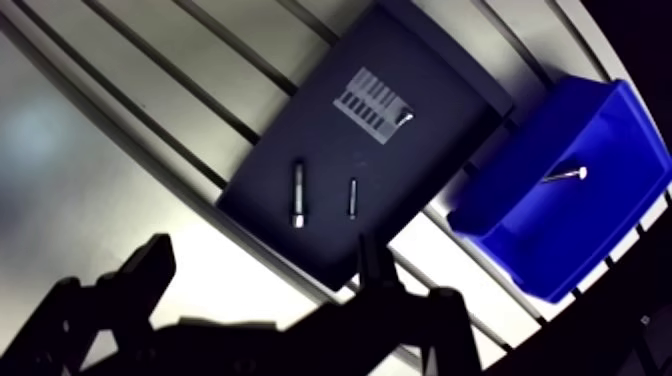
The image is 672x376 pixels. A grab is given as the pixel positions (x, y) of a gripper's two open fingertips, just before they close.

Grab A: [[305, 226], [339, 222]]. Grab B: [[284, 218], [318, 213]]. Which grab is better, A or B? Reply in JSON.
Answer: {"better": "B", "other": "finger_hits_object"}

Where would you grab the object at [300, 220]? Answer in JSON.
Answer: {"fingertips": [[276, 199], [321, 196]]}

